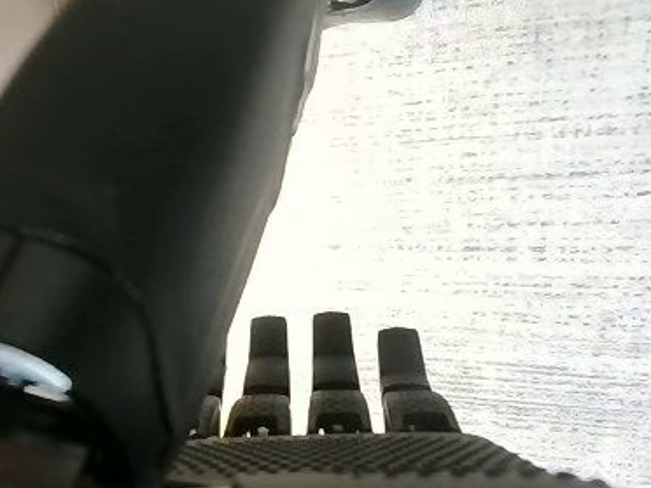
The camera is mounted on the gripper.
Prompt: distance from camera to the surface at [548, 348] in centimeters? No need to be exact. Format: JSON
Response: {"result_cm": 57}

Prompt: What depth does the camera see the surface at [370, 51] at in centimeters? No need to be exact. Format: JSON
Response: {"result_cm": 55}

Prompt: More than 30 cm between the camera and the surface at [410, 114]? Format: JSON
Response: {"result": true}

